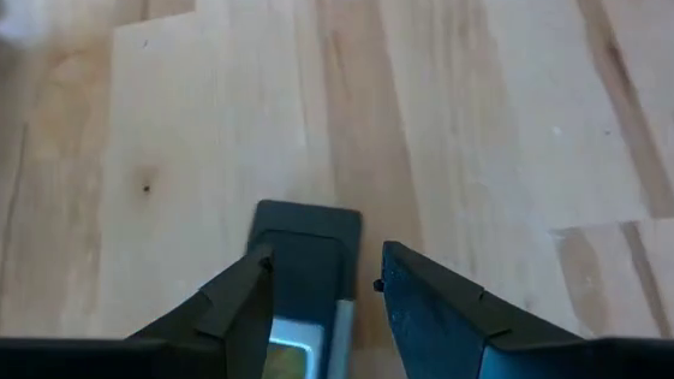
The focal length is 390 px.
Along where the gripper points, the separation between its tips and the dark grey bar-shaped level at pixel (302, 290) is 1.5cm.
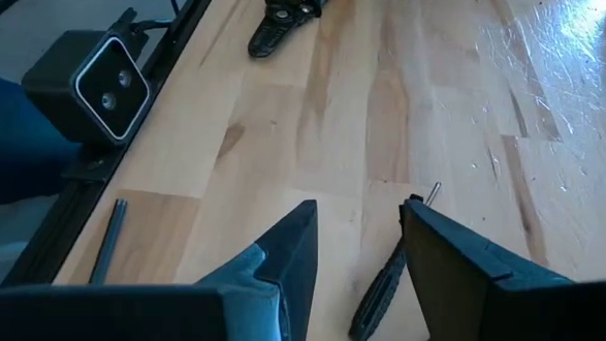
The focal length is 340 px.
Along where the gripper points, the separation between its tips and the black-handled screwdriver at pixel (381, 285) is 2.8cm.
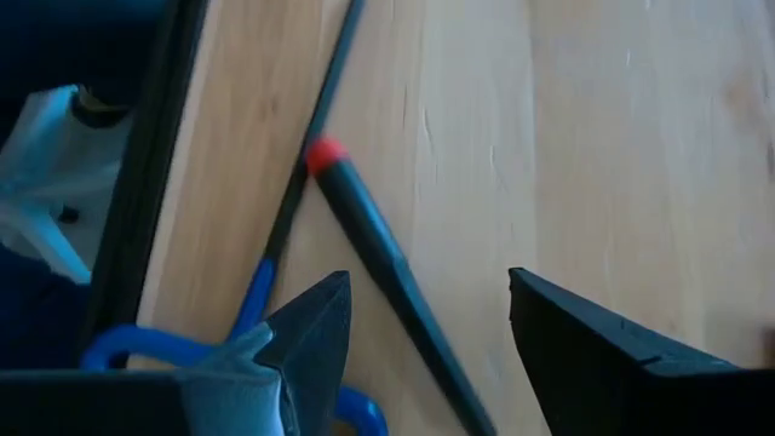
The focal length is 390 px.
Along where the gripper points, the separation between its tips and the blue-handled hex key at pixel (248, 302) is 1.8cm.
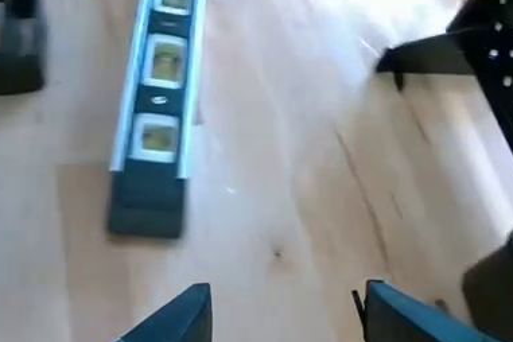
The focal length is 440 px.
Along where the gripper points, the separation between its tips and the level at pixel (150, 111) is 16.0cm.
